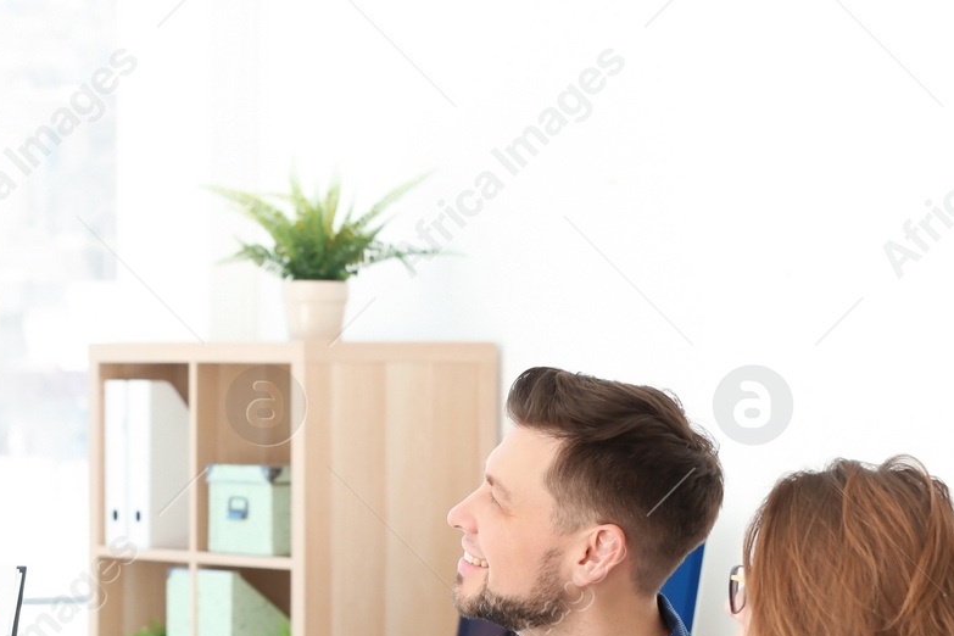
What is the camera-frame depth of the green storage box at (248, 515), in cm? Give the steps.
Opposite edges: (248, 464), (248, 554)
Real size across the line of sight: about 14.7 cm
Apparent size = 554 - 464 = 90 px
Focal length: about 5310 px
Depth = focal length * real size / apparent size = 5310 * 14.7 / 90 = 867.3 cm
